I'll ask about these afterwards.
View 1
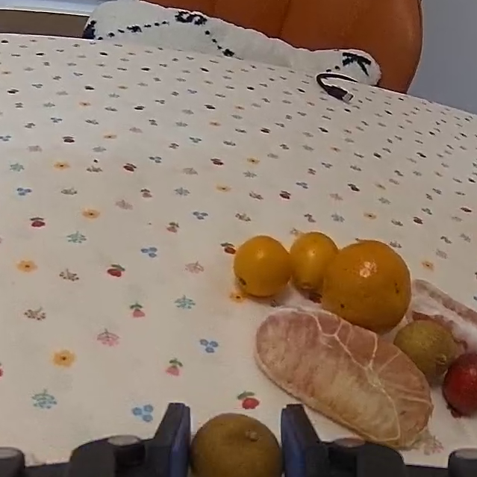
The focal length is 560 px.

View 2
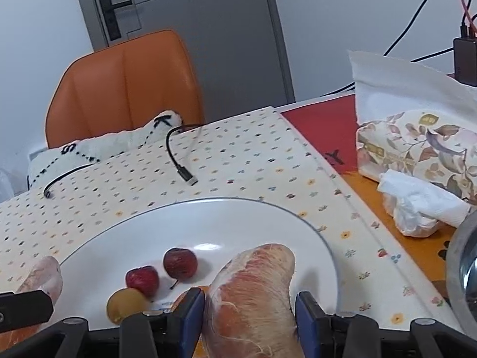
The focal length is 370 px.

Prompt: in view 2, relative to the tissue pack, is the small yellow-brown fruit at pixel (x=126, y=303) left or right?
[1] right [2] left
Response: 2

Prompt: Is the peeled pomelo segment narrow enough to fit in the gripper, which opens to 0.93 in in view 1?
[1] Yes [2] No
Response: 2

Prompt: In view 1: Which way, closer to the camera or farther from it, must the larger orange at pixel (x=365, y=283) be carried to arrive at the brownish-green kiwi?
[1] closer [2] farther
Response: 1

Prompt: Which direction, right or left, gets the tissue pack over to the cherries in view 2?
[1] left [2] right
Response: 1

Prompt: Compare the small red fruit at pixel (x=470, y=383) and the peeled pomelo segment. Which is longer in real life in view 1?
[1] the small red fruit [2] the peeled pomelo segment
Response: 2

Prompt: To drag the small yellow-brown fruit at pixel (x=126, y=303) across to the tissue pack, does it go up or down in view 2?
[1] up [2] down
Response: 1

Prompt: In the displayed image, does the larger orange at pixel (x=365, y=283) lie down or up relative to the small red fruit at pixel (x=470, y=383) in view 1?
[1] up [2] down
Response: 1

